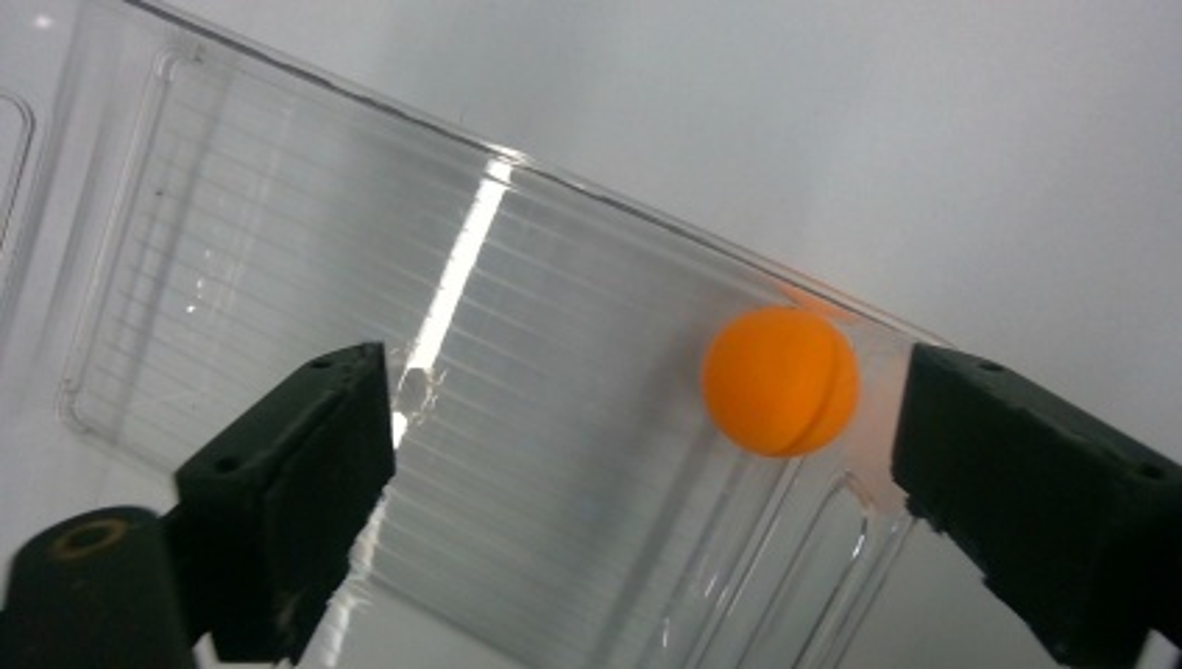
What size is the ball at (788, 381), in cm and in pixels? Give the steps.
True span ≈ 3.9 cm
Opposite edges: (703, 381), (860, 381)
Span in the image = 860 − 703 = 157 px
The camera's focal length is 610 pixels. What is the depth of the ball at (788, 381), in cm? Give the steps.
Distance from the camera = focal length × true span ÷ span in the image = 610 × 3.9 ÷ 157 = 15.2 cm
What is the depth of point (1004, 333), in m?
0.180
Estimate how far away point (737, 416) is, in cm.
15.6
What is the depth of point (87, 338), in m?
0.238
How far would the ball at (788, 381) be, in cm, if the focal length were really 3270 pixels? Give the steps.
Distance from the camera = focal length × true span ÷ span in the image = 3270 × 3.9 ÷ 157 = 81.2 cm
